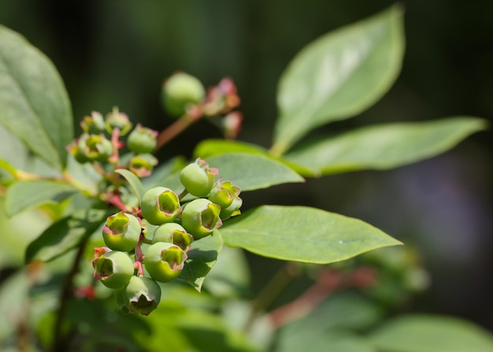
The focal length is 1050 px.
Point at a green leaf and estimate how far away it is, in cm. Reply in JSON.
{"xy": [384, 145], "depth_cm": 22.7}
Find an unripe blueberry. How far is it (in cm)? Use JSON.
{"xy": [181, 93], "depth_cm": 22.2}
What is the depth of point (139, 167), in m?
0.184
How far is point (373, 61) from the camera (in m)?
0.240
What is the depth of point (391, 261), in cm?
26.3
